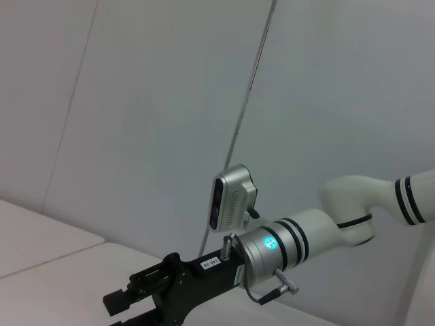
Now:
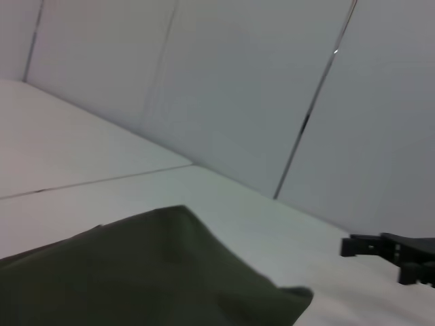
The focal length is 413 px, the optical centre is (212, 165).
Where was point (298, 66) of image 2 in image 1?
[208, 132]
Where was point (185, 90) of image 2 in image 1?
[92, 161]
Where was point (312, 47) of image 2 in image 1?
[219, 112]
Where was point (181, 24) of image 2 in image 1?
[83, 94]
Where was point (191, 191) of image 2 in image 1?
[101, 277]
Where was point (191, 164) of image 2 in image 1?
[103, 241]
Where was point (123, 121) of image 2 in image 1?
[23, 200]
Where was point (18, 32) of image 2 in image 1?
out of view
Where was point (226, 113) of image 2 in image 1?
[138, 182]
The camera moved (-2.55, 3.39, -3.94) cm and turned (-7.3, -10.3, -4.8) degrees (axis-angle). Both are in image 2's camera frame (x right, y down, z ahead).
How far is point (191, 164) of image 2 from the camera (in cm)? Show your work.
Same point in image 1: (103, 241)
Lens distortion: small
With the camera's turn undone = (103, 241) rotated by (7.3, 10.3, 4.8) degrees = (177, 180)
Disparity in y = 180 − 164 = 16 px
Pixels from centre = 180 − 165 = 15 px
Depth = (focal length × move down − pixels from centre × move ahead) ÷ disparity = (413 × 3.39 − 15 × (-3.94)) ÷ 16 = (1400.07 − (-59.1)) ÷ 16 = 1459.17 ÷ 16 = 91.2 cm
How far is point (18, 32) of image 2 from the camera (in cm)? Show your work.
Same point in image 1: out of view, so can't triangulate
Depth by eye ≈ 101.2 cm
